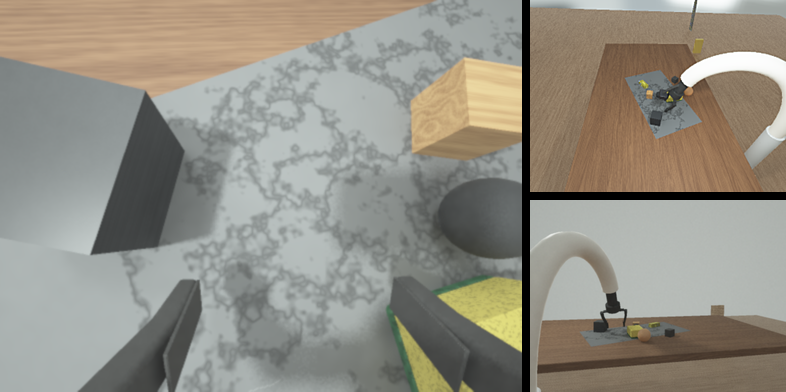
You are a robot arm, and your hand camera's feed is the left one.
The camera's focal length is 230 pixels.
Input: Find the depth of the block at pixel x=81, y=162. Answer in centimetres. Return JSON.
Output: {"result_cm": 6.9}
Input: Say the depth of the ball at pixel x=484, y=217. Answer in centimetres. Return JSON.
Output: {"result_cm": 10.0}
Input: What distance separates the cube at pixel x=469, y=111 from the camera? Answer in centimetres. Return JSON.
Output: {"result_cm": 10.5}
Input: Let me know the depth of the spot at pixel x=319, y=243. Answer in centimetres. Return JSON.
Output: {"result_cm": 12.4}
